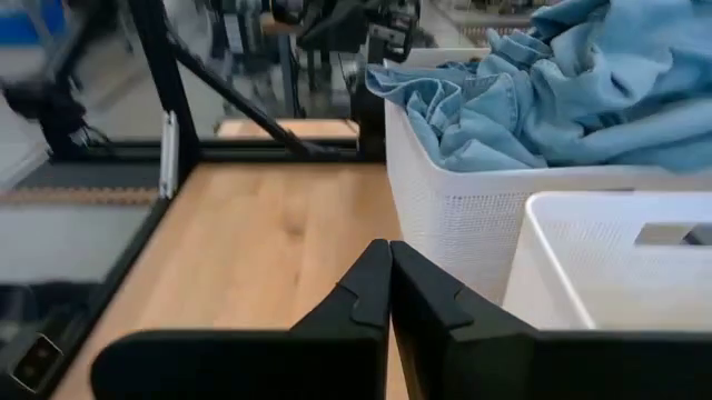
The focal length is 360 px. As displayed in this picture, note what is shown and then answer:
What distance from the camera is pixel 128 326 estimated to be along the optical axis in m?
0.43

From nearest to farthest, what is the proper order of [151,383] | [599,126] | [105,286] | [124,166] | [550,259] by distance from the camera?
[151,383], [550,259], [599,126], [105,286], [124,166]

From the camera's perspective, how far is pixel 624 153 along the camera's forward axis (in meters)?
0.31

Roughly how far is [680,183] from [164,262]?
61.1 cm

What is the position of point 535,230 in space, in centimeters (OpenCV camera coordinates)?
(12.5, 2.0, 24.7)

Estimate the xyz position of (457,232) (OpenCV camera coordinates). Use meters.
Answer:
(0.101, 0.031, 0.354)

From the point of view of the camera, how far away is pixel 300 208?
613mm

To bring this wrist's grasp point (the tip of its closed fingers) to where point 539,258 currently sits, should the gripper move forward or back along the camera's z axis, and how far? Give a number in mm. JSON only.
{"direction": "forward", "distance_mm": 137}

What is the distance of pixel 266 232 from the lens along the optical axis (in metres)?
0.56

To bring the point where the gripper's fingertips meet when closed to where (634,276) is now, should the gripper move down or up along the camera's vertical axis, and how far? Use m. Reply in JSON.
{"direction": "down", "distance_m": 0.048}

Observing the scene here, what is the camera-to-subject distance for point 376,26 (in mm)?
406

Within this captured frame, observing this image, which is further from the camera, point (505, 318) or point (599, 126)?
point (599, 126)

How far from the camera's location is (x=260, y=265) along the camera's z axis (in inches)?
20.06

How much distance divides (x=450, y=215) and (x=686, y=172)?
0.20m

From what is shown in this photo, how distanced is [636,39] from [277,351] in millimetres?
384

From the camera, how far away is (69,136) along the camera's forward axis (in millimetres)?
724

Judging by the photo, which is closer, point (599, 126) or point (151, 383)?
point (151, 383)

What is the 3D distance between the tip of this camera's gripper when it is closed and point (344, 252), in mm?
423

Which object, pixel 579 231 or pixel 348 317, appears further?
pixel 579 231

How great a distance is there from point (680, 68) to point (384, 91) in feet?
0.84

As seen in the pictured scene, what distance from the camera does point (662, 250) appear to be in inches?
11.79

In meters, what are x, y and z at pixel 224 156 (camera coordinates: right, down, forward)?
(-0.265, -0.091, 0.729)

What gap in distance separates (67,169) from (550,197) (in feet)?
2.79

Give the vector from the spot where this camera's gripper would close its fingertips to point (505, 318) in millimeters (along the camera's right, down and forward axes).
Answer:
(15, 2, -48)

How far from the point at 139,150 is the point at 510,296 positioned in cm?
75.0

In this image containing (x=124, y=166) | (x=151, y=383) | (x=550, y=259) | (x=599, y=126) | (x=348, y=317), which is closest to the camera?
(x=151, y=383)

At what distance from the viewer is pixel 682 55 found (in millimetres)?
282
